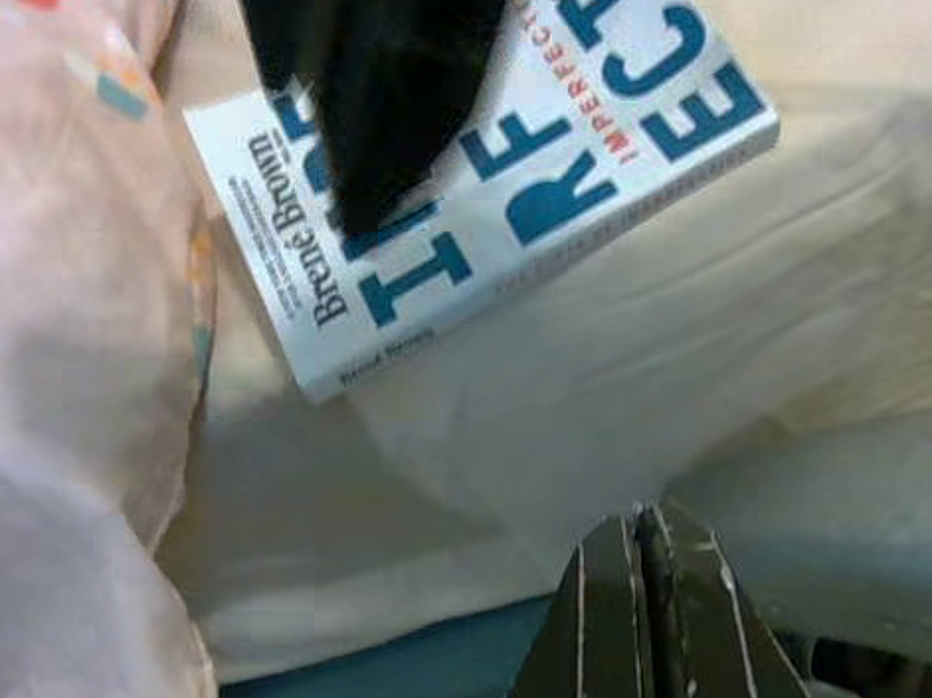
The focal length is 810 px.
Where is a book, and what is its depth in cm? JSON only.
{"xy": [618, 105], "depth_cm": 30.2}
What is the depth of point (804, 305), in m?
0.327
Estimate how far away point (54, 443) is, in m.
0.232
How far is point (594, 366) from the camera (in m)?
0.322
